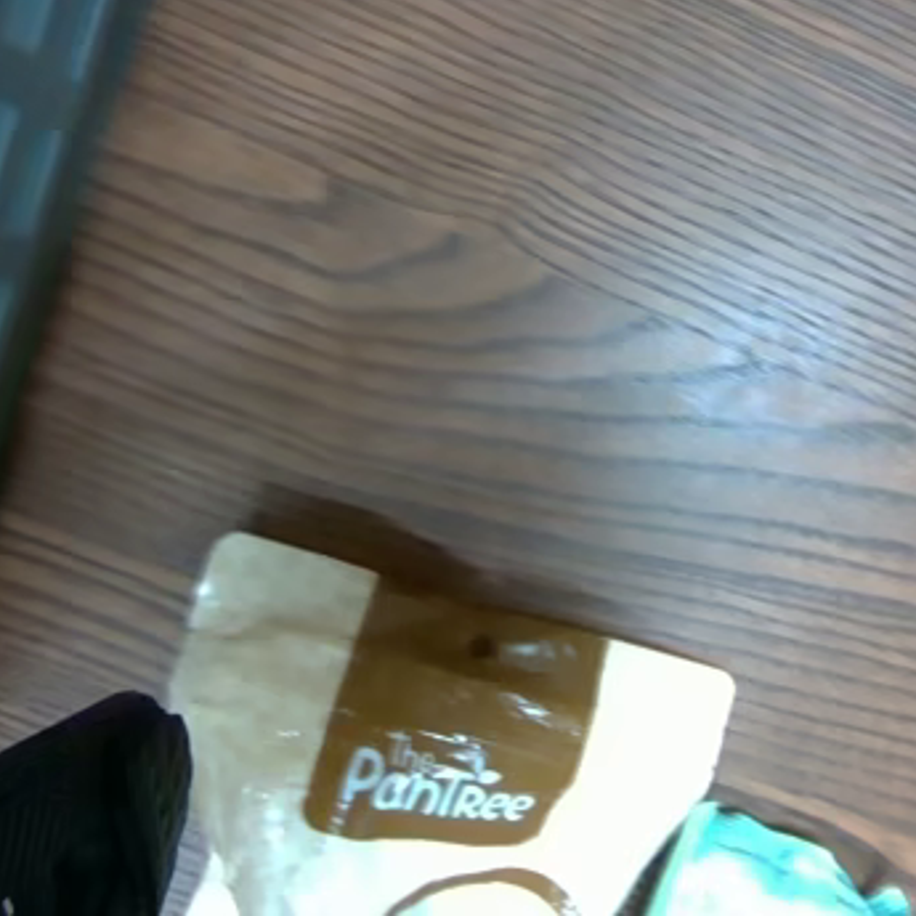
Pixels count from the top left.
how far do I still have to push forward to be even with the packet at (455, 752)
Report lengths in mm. 97
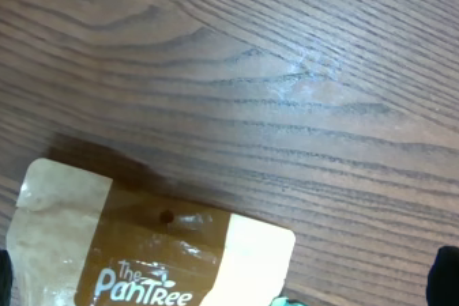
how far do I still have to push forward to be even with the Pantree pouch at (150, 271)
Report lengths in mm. 97
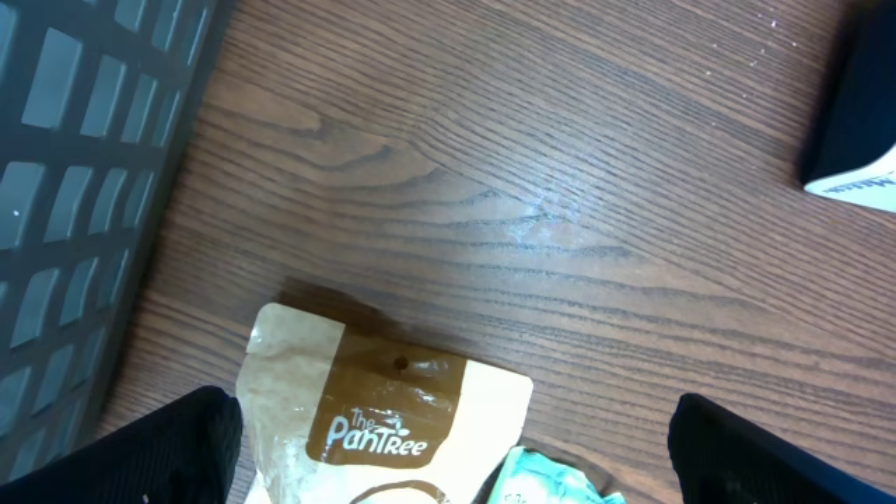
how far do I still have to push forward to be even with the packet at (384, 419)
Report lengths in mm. 97
